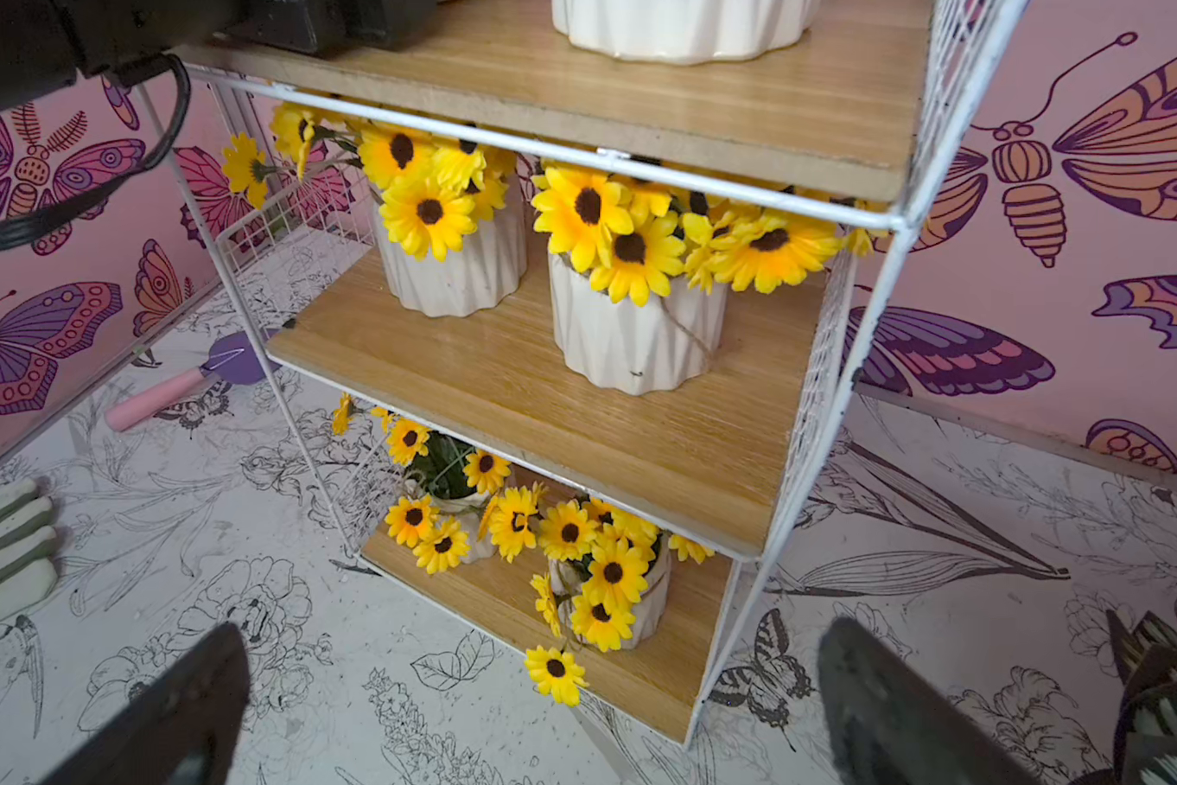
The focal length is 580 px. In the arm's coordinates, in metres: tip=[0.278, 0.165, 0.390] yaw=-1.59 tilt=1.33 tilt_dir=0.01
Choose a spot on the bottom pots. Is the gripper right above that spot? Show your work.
Bottom pots: pixel (615, 580)
Going straight down, the gripper lands: below the picture
Offset right in the picture ~ 0.025 m
Offset up in the picture ~ 0.132 m
Picture right, in the arm's axes = (cos(yaw), sin(yaw)) = (cos(-1.59), sin(-1.59)) = (-0.019, -1.000)
Picture up, in the arm's axes = (-sin(yaw), cos(yaw)) = (1.000, -0.019)
Move = offset right * picture right + offset up * picture up = 0.025 * (-0.019, -1.000) + 0.132 * (1.000, -0.019) = (0.132, -0.028) m
Goal = tip + move = (0.278, 0.165) + (0.132, -0.028) = (0.410, 0.137) m
Distance to move = sqrt(0.132**2 + (-0.028)**2) = 0.135 m
Lined up (within 0.02 m)? 0.135 >= 0.02, so no
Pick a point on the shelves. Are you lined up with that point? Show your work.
Shelves: pixel (705, 111)
Going straight down, the gripper lands: below the picture
Offset right in the picture ~ 0.048 m
Offset up in the picture ~ 0.115 m
Picture right, in the arm's axes = (cos(yaw), sin(yaw)) = (cos(-1.59), sin(-1.59)) = (-0.019, -1.000)
Picture up, in the arm's axes = (-sin(yaw), cos(yaw)) = (1.000, -0.019)
Move = offset right * picture right + offset up * picture up = 0.048 * (-0.019, -1.000) + 0.115 * (1.000, -0.019) = (0.114, -0.050) m
Goal = tip + move = (0.278, 0.165) + (0.114, -0.050) = (0.392, 0.115) m
Distance to move = sqrt(0.114**2 + (-0.050)**2) = 0.124 m
Lined up (within 0.02 m)? 0.124 >= 0.02, so no
